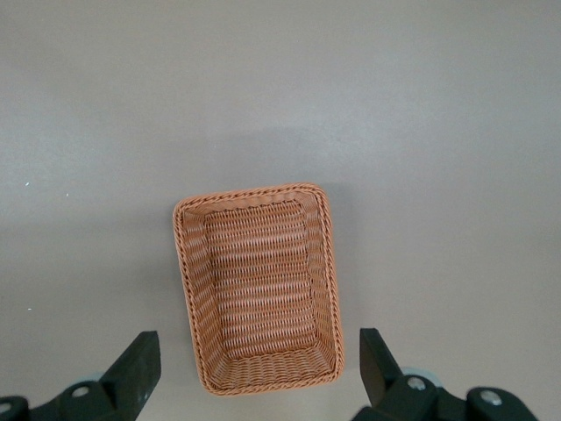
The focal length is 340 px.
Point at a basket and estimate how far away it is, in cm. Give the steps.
Location: (256, 247)
Opposite edges: (247, 190), (274, 390)
Size in pixels = √((274 - 247)² + (390 - 190)²) = 202 px
Physical size ≈ 32.0 cm
Distance = focal length × physical size / size in pixels = 340 × 32.0 / 202 = 53.9 cm
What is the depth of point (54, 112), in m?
0.57
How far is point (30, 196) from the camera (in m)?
0.58
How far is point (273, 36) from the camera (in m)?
0.55
